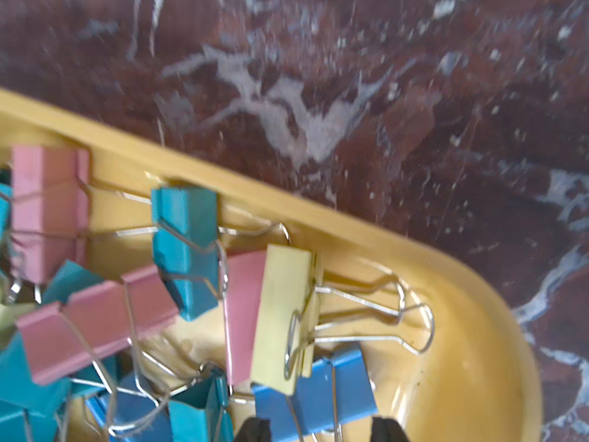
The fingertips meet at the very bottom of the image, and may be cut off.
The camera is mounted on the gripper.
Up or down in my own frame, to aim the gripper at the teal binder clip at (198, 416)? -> down
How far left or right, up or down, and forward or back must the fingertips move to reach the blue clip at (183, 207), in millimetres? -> 56mm left, 16mm up, 80mm forward
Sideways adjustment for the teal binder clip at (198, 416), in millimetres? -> 49mm left
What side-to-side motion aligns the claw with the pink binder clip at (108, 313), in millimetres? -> 83mm left
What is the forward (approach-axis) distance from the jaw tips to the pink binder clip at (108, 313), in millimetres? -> approximately 58mm
